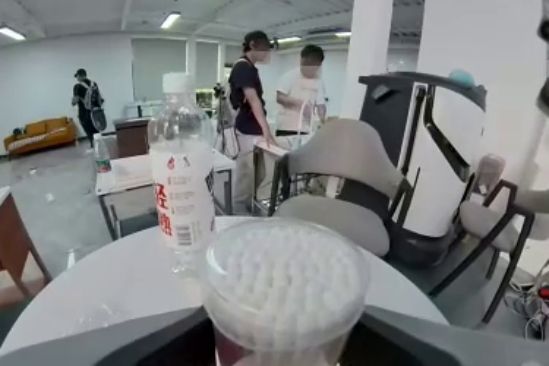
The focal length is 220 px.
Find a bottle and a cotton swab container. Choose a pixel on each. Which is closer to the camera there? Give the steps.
Bottle: at (180, 128), depth ≈ 18.3 cm
Cotton swab container: at (284, 286), depth ≈ 7.8 cm
Compare the depths: 7.8 < 18.3
Answer: cotton swab container
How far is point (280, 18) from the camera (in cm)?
420.8
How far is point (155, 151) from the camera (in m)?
0.18
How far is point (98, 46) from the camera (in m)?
3.68
